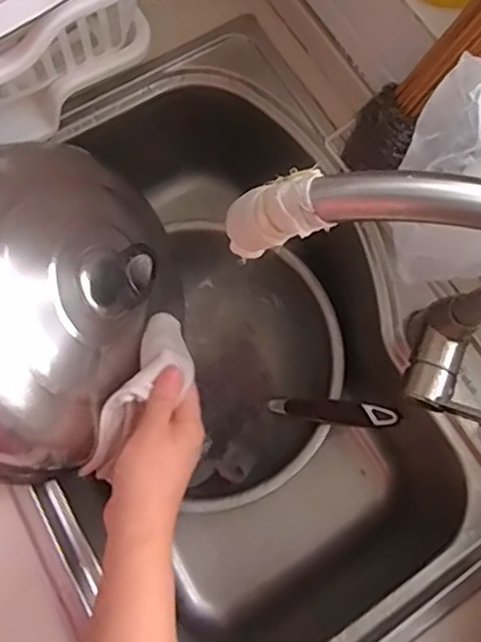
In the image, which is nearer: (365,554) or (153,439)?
(153,439)

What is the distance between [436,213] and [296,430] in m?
0.474

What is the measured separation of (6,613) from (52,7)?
47.5cm

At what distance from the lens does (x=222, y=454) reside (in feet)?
2.427

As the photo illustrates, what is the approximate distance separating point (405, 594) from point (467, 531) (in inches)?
3.04

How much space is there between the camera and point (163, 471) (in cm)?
50.4

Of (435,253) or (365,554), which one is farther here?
(365,554)

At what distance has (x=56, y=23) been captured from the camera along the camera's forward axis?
47.5 cm

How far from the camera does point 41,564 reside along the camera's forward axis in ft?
1.864

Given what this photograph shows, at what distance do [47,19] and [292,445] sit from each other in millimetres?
493

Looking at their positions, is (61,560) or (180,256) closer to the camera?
(61,560)

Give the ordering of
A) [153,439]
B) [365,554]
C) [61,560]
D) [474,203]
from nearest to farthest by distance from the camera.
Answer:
[474,203] < [153,439] < [61,560] < [365,554]

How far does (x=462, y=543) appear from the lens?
593mm

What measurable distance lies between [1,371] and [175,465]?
0.191m

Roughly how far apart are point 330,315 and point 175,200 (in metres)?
0.265

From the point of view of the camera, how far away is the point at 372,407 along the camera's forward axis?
2.280 ft

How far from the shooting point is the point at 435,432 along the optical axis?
652 millimetres

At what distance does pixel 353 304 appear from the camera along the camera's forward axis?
756mm

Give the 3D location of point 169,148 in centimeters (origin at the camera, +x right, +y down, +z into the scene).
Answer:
(-9.8, -24.1, 84.7)

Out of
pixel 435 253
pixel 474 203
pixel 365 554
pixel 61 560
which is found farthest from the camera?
pixel 365 554

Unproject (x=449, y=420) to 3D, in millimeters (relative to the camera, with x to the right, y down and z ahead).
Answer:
(211, 94, 666)

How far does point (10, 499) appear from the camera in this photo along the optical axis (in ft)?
1.890

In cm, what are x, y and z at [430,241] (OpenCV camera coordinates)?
(12.4, -5.4, 41.1)
